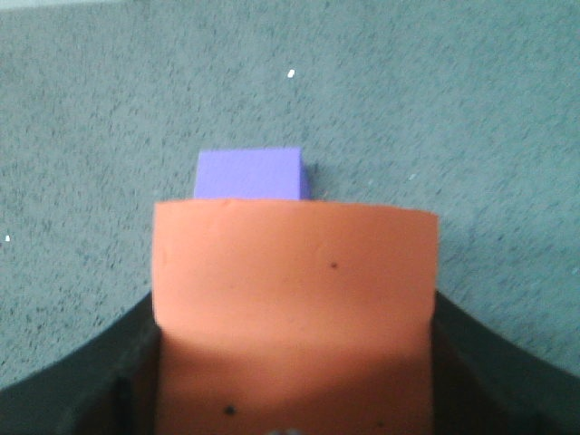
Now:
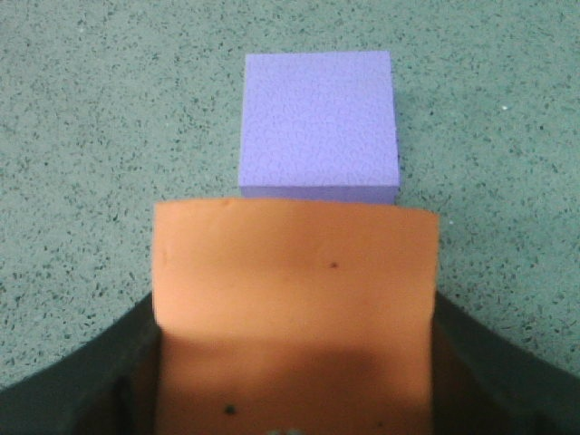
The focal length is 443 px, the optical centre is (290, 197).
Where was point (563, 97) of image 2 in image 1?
[457, 168]
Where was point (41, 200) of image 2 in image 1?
[58, 253]
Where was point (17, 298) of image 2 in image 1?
[39, 327]
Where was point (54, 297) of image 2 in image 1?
[66, 326]
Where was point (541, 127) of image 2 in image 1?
[438, 192]
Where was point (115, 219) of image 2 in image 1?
[112, 266]
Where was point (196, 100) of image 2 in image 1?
[176, 174]
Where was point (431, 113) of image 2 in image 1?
[354, 182]
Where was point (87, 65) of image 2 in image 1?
[97, 147]
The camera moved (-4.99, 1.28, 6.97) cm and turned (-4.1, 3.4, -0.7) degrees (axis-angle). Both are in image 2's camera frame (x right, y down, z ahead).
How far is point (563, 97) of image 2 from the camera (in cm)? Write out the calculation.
Same point in image 1: (457, 168)
Lens distortion: small
Without the rotation = (457, 168) rotated by (4.1, -3.4, 0.7) degrees = (429, 139)
Parallax in x = 429 - 563 = -134 px
Pixels from centre = 429 - 290 = 139 px
Depth = (focal length * move right - pixels from centre * move ahead) / parallax = (443 * (-4.99) - 139 * 6.97) / (-134) = (-2210.57 - 968.83) / (-134) = -3179.4 / (-134) = 23.7 cm
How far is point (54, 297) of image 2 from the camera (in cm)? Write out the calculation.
Same point in image 1: (66, 326)
Lens distortion: small
Without the rotation = (66, 326) rotated by (4.1, -3.4, 0.7) degrees = (35, 293)
Parallax in x = 35 - 54 = -19 px
Pixels from centre = 35 - 290 = -255 px
Depth = (focal length * move right - pixels from centre * move ahead) / parallax = (443 * (-4.99) - (-255) * 6.97) / (-19) = (-2210.57 - (-1777.35)) / (-19) = -433.22 / (-19) = 22.8 cm
